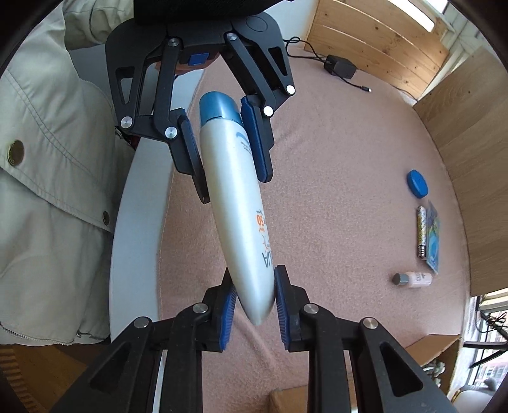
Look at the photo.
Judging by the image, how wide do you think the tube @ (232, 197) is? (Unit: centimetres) About 2.4 cm across.
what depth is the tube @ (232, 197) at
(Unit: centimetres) That's 8.6 cm.
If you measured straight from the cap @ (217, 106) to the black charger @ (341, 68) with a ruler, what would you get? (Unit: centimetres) Approximately 40.6 cm.
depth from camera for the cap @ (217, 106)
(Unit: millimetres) 87 mm.
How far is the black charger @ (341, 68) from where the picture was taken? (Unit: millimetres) That's 303 mm.
